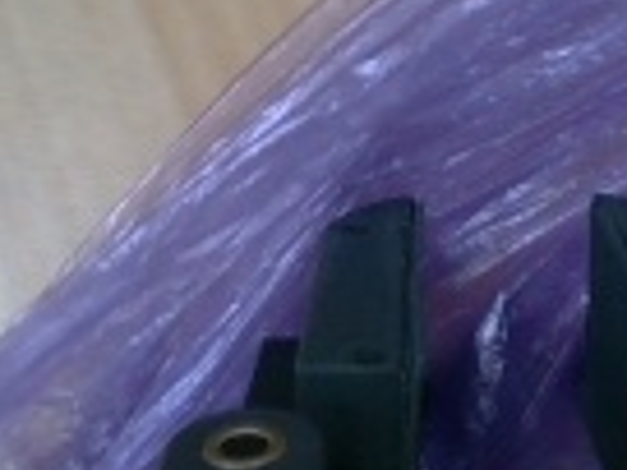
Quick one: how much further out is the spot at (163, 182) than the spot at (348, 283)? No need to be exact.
3 cm
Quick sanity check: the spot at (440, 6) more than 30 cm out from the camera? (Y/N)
N
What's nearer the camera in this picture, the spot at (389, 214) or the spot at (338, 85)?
The spot at (389, 214)
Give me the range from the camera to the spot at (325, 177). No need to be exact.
11 cm
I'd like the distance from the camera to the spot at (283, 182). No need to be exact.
11 cm
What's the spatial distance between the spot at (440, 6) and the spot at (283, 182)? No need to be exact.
3 cm
